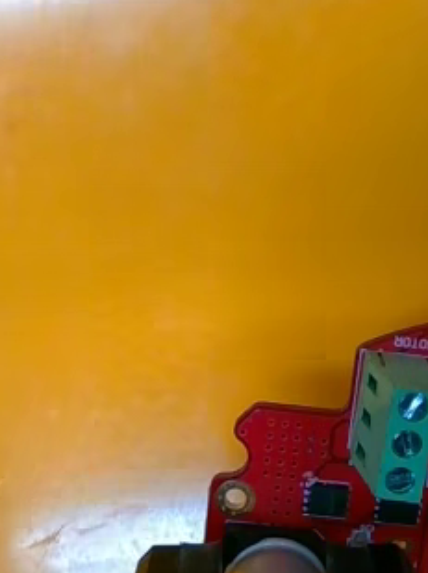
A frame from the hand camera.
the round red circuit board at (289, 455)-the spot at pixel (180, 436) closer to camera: The round red circuit board at (289, 455).
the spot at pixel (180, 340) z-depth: 13 centimeters.
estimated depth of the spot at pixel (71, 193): 12 centimeters.
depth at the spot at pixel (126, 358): 13 centimeters.
